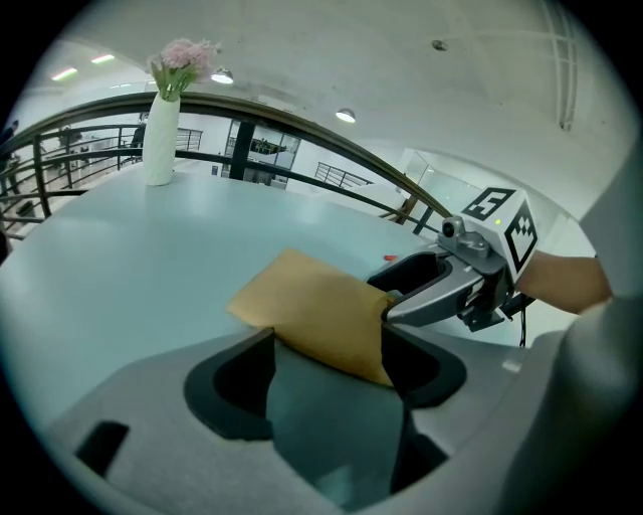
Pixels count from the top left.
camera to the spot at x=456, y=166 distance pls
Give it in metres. Somewhere near 3.127 metres.
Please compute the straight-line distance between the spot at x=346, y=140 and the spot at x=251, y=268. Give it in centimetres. About 70.0 centimetres.
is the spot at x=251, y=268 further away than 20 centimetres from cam No
